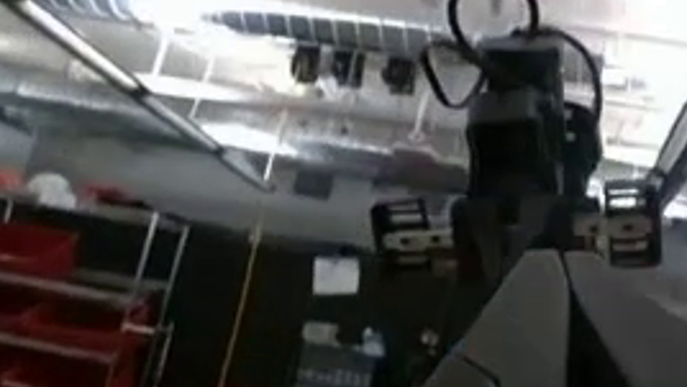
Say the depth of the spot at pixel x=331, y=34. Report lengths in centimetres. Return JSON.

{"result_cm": 436.2}

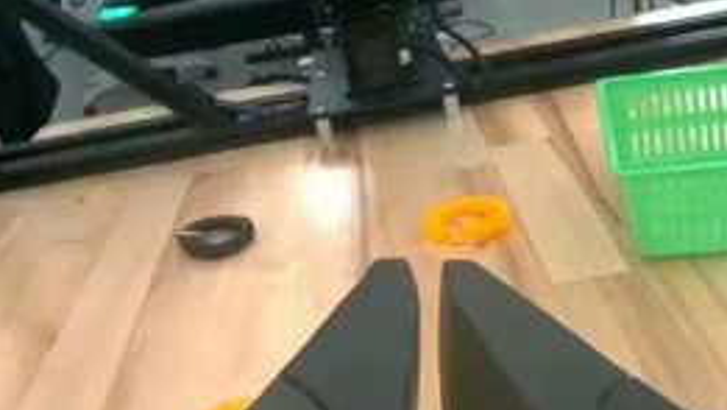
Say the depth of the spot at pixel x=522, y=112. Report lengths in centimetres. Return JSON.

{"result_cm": 71.7}

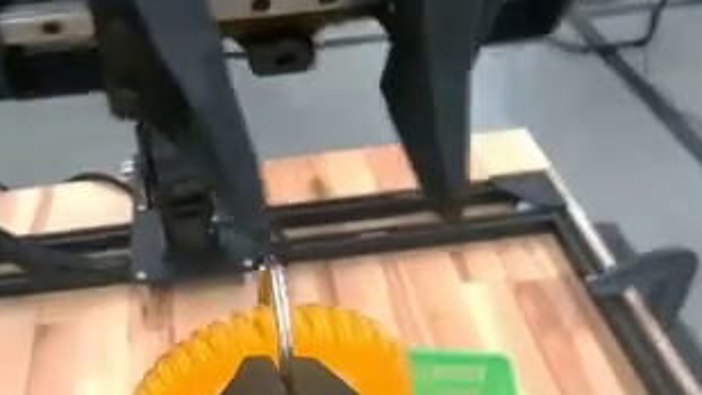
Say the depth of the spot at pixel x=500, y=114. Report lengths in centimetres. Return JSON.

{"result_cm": 257.8}

